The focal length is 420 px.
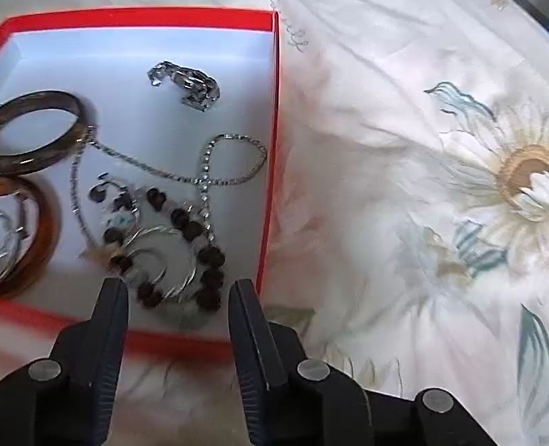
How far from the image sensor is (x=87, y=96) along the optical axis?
0.810 ft

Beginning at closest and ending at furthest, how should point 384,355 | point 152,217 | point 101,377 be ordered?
point 101,377 → point 384,355 → point 152,217

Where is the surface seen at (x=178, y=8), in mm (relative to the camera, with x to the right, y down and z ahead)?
(-58, -140, 244)

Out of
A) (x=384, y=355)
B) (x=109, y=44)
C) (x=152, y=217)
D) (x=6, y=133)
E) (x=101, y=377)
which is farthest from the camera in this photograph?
(x=109, y=44)

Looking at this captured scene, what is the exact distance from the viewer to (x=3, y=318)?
0.168 meters

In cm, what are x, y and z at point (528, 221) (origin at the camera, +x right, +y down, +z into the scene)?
(14.7, 0.3, 20.8)

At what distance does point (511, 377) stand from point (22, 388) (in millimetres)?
195

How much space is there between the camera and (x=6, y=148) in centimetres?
21.9

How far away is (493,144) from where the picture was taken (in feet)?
0.783

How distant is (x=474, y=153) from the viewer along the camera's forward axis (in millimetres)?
237

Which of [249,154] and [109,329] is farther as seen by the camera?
[249,154]

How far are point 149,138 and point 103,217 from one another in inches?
2.26

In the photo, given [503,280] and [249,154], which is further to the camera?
[249,154]

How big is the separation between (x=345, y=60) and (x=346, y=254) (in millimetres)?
141

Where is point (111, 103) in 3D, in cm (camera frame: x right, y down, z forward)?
(-10.3, -7.6, 24.5)

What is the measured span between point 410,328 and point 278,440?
126mm

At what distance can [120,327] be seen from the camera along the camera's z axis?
0.304 feet

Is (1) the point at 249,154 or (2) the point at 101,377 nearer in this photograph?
(2) the point at 101,377

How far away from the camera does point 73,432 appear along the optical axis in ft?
0.204

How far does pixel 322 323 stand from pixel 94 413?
0.125 m

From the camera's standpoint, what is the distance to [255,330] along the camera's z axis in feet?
0.307

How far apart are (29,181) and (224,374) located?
149 millimetres

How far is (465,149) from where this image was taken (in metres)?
0.239
